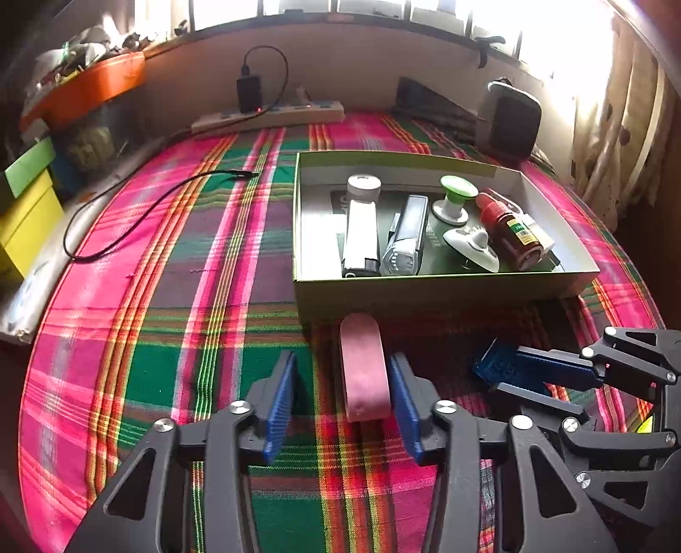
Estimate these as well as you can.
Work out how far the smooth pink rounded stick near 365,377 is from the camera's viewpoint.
Depth: 101 mm.
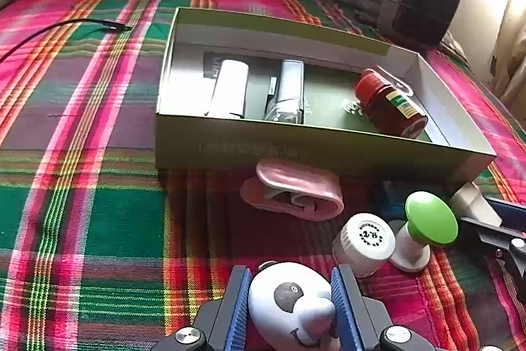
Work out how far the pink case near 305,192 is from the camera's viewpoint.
Depth: 144 mm.
